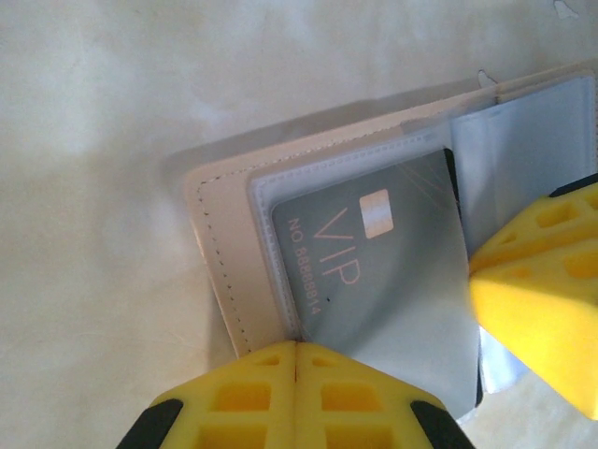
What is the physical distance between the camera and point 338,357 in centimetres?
8.1

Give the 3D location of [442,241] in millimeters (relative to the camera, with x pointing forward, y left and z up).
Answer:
(109, -44, -4)

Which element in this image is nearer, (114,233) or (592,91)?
(114,233)

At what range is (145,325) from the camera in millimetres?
82

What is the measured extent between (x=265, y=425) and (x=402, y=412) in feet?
0.07

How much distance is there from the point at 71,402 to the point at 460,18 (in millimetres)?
149

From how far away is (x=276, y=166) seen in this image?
0.09m

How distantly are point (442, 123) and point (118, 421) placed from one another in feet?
0.38

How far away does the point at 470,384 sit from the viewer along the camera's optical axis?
12.2 centimetres

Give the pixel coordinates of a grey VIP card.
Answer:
(374, 271)

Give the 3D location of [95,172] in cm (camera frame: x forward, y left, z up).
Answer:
(7.5, 4.0, 1.1)

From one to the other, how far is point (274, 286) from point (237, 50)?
5.6 cm

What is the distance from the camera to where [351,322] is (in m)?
0.10

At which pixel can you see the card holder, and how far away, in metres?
(220,271), 0.086 metres

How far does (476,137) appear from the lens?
0.377 ft

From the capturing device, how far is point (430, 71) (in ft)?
0.37

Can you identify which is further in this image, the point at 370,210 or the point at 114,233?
the point at 370,210

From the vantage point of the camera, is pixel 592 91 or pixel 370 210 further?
pixel 592 91

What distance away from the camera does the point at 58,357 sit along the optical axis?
75mm
